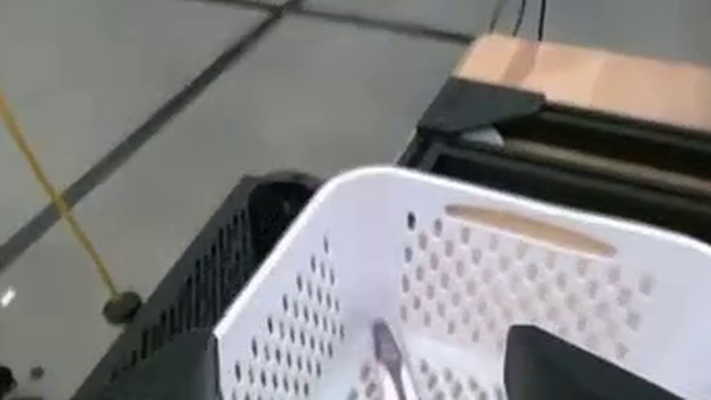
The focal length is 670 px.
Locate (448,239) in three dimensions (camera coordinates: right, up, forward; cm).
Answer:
(3.6, -1.6, 26.8)

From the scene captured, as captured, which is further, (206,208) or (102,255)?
(206,208)

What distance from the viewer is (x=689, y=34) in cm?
224.3

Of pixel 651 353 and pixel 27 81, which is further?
pixel 27 81

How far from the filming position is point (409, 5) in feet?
8.053

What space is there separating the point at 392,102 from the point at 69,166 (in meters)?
0.935

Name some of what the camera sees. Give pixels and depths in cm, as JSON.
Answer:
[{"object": "white perforated basket", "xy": [498, 299], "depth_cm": 27.5}]

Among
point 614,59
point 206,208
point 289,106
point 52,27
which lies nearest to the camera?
point 614,59

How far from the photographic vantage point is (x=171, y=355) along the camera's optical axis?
3.57 inches

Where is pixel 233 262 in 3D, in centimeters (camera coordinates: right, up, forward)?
(-6.2, -3.1, 33.1)

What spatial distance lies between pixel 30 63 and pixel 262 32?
81.3 cm

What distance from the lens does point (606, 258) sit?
0.247 m

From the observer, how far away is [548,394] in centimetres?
9.2

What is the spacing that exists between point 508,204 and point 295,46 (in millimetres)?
2094

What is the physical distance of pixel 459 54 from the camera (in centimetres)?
217.8

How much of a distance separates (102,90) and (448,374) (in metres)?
2.051

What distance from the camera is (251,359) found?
0.724 ft

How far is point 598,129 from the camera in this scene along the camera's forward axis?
0.395 meters
